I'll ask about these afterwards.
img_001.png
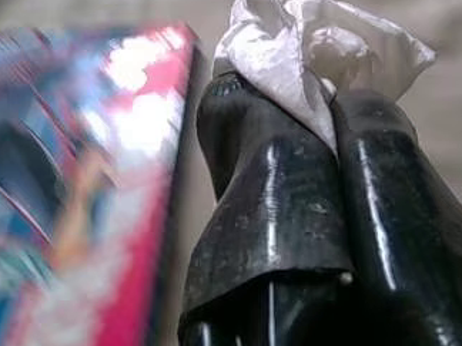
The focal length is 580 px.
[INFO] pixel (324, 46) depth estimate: 9.8 centimeters.
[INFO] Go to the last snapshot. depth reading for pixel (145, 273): 23.8 centimeters.
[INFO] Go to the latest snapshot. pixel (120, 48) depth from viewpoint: 31.8 centimeters.
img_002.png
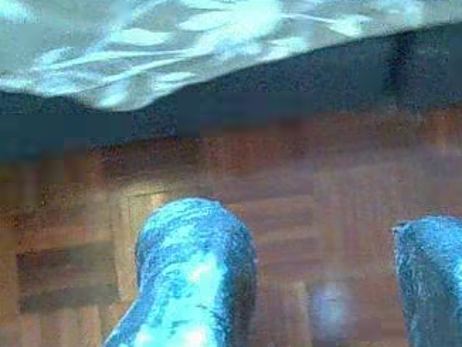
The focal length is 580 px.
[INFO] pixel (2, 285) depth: 76.9 centimeters.
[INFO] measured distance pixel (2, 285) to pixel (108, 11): 49.1 centimeters.
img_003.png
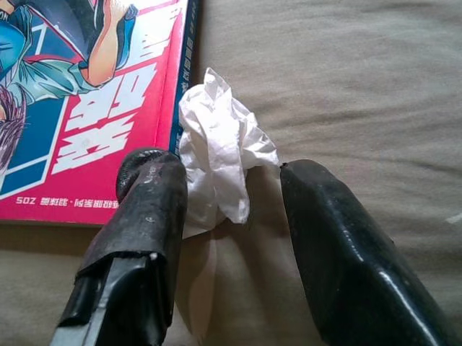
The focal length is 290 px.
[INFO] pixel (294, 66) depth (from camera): 13.3 centimeters.
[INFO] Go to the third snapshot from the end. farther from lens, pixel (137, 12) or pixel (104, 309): Pixel (137, 12).
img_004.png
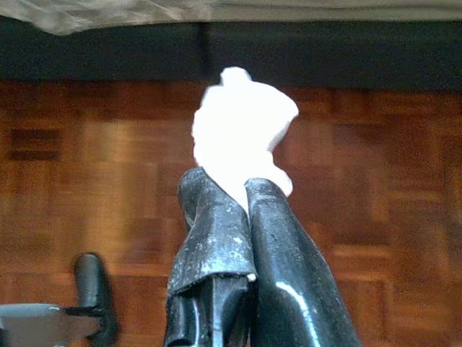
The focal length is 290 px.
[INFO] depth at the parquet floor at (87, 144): 70.6 centimeters.
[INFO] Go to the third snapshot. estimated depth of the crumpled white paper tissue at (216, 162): 10.9 centimeters.
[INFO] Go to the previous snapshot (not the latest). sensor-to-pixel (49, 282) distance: 11.6 centimeters.
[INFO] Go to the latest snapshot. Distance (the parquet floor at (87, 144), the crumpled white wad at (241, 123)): 69.4 centimeters.
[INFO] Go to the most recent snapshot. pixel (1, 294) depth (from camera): 64.7 centimeters.
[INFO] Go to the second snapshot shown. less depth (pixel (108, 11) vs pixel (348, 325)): Pixel (108, 11).
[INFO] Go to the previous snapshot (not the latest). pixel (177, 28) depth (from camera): 13.1 centimeters.
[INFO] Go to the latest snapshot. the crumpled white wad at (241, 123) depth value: 11.0 centimeters.
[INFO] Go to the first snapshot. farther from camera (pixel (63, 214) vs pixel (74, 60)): Pixel (74, 60).
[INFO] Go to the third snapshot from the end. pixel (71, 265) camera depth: 74.9 centimeters.
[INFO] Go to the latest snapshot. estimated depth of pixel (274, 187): 7.6 centimeters.
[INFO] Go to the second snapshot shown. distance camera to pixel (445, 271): 7.1 centimeters.
